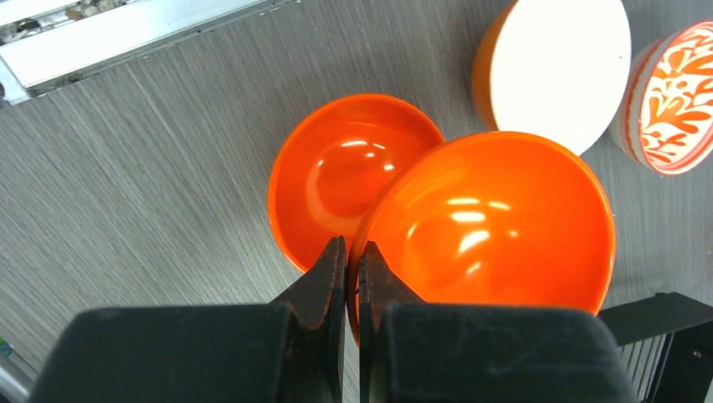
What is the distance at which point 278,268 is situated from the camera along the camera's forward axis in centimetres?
25.7

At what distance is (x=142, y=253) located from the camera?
0.222m

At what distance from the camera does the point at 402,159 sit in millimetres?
228

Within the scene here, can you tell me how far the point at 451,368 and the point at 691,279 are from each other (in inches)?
24.06

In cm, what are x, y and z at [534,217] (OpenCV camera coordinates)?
(8.0, 0.6, 16.2)

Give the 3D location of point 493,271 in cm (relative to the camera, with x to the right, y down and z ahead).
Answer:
(6.4, 3.2, 16.9)

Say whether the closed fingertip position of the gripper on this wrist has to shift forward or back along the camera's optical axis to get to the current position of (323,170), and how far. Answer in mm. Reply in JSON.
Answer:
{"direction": "forward", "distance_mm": 72}

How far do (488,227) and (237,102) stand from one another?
15.9 centimetres

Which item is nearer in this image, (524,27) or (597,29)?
(524,27)

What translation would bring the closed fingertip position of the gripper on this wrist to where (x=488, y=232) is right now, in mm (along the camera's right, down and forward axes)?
(63, -5, 18)

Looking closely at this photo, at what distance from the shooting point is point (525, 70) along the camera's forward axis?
0.220 m

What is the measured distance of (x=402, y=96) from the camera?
255 millimetres

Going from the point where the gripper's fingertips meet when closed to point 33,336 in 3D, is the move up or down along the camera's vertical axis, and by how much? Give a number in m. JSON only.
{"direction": "down", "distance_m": 0.061}

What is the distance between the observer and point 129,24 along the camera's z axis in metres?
0.198

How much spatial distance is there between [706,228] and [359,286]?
557 mm

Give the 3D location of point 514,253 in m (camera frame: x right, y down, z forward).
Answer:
(0.074, 0.023, 0.168)

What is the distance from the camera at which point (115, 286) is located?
0.222 metres

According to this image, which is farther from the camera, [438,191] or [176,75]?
[176,75]

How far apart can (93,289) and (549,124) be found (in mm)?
305

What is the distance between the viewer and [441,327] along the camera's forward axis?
33 mm

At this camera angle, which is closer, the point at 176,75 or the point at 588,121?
the point at 176,75

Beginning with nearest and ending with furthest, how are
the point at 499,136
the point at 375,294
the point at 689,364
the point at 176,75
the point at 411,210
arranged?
the point at 375,294
the point at 499,136
the point at 411,210
the point at 176,75
the point at 689,364

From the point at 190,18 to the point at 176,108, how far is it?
0.168 ft

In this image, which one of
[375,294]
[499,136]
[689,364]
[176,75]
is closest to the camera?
[375,294]

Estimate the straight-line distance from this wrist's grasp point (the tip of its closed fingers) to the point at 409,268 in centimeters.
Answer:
3.1

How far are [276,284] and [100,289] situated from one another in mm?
107

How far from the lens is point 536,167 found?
14.6 cm
